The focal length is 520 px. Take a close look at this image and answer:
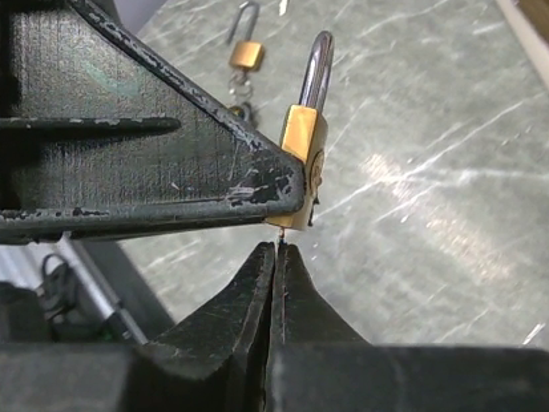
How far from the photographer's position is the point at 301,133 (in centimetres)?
13.3

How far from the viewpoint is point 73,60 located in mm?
132

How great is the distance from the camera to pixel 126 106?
13.1 centimetres

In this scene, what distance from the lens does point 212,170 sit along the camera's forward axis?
12.8cm

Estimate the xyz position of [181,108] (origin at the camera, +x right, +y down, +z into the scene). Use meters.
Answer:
(-0.023, -0.024, 0.130)

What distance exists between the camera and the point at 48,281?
537mm

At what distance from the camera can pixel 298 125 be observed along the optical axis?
13.3 cm

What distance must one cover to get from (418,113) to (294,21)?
16.6 centimetres

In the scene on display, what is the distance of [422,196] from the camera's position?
0.417m

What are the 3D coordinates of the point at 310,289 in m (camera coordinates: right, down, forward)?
(0.007, 0.017, 0.108)

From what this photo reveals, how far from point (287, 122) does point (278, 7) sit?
43.6 cm

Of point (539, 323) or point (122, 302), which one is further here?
point (122, 302)

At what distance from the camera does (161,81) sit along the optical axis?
0.131 m

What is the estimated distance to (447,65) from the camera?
0.439 metres

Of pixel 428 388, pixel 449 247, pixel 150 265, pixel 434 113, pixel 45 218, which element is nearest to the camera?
pixel 428 388

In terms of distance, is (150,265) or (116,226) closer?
(116,226)

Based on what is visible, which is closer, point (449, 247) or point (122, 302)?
point (449, 247)

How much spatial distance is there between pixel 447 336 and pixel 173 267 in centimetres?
25.1

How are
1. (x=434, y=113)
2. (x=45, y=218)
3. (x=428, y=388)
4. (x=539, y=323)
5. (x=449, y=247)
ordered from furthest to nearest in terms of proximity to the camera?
(x=434, y=113) > (x=449, y=247) > (x=539, y=323) > (x=45, y=218) > (x=428, y=388)

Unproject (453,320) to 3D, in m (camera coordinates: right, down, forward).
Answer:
(0.133, 0.085, 0.383)

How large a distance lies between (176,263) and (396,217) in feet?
0.686

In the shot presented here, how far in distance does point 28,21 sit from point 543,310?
35.9 centimetres

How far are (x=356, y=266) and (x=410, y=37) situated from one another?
0.211 meters
